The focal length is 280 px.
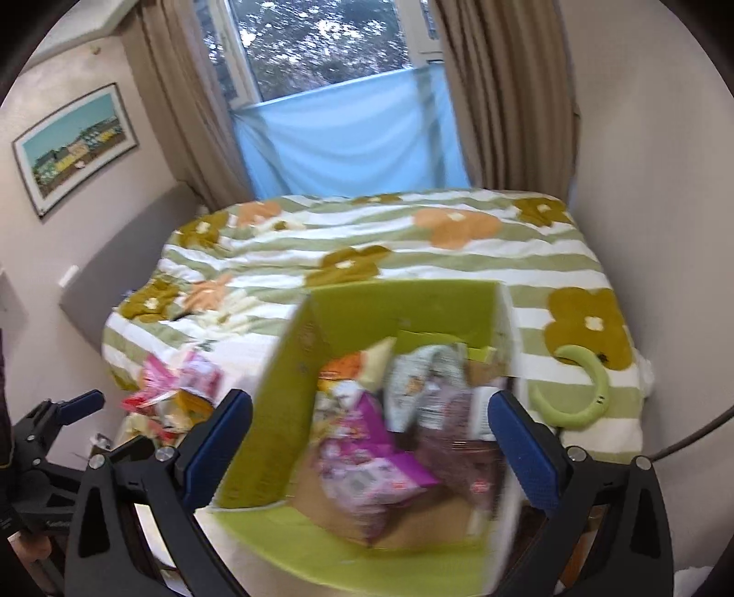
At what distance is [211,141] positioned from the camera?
4.240ft

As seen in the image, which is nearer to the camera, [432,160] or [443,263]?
[443,263]

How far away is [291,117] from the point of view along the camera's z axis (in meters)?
1.330

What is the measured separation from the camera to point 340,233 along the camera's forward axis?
1.104m

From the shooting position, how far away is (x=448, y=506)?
0.829 feet

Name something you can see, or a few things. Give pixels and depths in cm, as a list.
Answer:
- floral bedspread (412, 257): 89.8 cm

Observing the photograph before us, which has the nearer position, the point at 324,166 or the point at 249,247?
the point at 249,247

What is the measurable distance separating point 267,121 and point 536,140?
5.058ft

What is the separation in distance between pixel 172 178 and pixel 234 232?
0.894 metres

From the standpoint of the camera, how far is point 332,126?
4.448ft

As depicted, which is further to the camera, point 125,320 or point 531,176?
point 531,176

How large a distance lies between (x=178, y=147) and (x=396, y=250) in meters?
1.669

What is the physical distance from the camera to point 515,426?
91 mm

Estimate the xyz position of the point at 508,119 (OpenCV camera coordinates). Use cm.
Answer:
(68.9, -94.4, 101.3)

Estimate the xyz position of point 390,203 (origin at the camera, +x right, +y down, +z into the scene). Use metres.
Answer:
(0.099, -0.481, 1.182)

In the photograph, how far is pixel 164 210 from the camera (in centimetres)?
135.9

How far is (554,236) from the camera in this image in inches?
31.70

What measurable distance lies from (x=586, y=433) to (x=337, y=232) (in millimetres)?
1065
